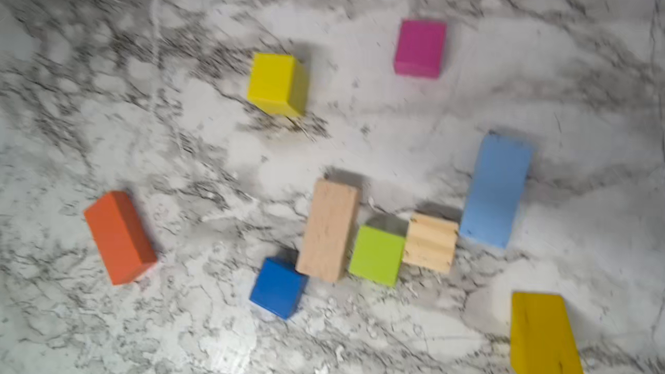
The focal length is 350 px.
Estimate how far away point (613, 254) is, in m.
0.205
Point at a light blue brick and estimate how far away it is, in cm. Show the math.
Position in the image: (497, 189)
Endpoints: (482, 244), (510, 135)
Size in the image = √((510 − 482)² + (244 − 135)²) = 113 px
True size ≈ 6.4 cm
Depth = focal length × true size / size in the image = 350 × 6.4 / 113 = 19.8 cm
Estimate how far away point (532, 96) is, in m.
0.222
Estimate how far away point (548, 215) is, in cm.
21.4
